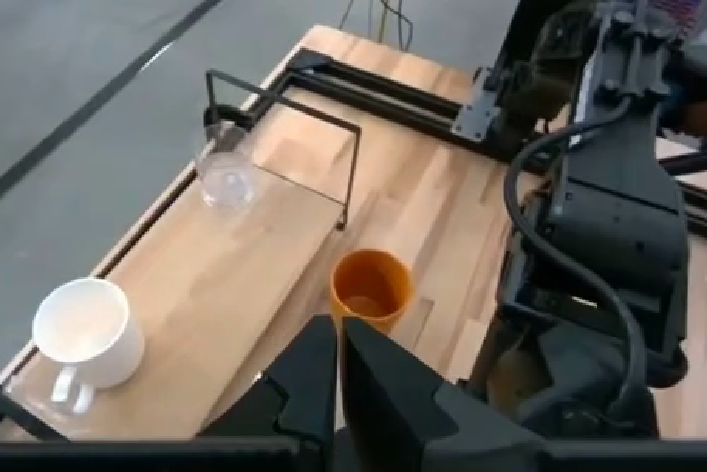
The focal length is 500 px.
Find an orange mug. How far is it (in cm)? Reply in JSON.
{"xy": [372, 290], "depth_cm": 60.2}
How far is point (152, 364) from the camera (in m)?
0.529
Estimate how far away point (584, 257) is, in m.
0.239
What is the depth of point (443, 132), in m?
0.782
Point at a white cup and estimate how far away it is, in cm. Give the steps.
Position in the image: (87, 327)
Endpoints: (61, 287), (106, 387)
Size in the image = √((106 − 61)² + (387 − 287)²) = 110 px
True size ≈ 10.7 cm
Distance = focal length × true size / size in the image = 500 × 10.7 / 110 = 48.6 cm
